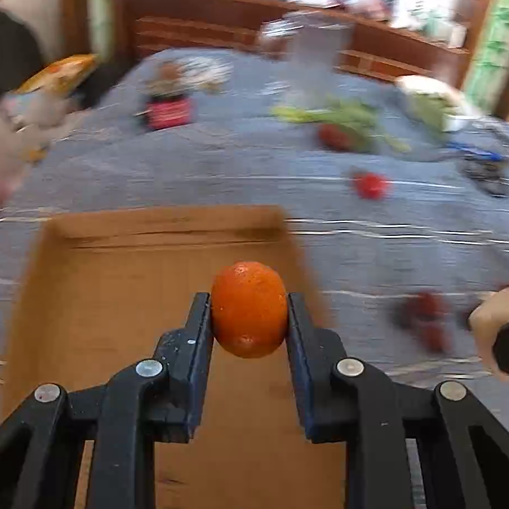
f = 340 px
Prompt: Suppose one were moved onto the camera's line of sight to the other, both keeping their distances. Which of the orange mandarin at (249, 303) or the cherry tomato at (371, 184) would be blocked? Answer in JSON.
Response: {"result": "the cherry tomato"}

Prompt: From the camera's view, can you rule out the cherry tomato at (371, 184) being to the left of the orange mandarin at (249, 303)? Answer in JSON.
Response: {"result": "yes"}

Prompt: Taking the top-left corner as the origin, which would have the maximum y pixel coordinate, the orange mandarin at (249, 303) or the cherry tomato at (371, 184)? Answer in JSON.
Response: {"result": "the orange mandarin"}

